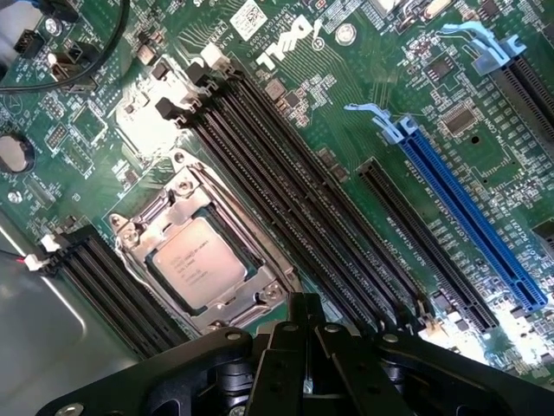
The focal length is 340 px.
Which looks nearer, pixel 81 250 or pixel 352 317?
pixel 352 317

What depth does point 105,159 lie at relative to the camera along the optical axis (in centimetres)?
18.2

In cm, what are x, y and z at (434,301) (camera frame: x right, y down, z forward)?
(7.5, 4.2, 16.0)

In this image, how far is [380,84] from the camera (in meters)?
0.140

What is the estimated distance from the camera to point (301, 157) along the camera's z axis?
0.152 meters

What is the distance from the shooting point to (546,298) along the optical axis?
13.9 cm

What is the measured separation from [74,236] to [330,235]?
13.8 cm

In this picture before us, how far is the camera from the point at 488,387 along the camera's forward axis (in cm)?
7.8

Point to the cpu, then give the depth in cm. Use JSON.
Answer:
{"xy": [197, 263], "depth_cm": 17.6}

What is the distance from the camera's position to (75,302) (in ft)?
0.699

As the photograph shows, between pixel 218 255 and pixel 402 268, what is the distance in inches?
3.49

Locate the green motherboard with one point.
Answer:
[346, 113]

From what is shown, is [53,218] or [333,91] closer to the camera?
[333,91]

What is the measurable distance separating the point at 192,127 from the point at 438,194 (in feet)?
0.364

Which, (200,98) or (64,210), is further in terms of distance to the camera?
(64,210)

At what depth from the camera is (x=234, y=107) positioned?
0.152m

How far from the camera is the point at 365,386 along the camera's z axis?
0.077 m

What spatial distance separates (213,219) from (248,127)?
0.160 ft

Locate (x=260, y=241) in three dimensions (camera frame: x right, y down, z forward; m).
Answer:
(-0.008, 0.015, 0.171)
